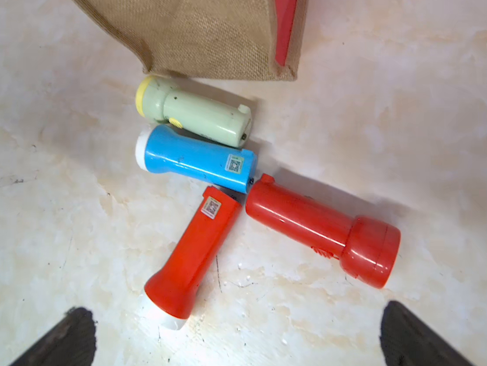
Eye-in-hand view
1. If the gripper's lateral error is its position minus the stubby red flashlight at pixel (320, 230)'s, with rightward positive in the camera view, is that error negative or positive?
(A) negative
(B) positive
A
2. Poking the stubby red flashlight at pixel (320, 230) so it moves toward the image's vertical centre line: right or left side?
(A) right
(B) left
A
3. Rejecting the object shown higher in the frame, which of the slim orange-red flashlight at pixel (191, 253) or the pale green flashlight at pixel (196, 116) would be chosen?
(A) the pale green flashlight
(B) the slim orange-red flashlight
B
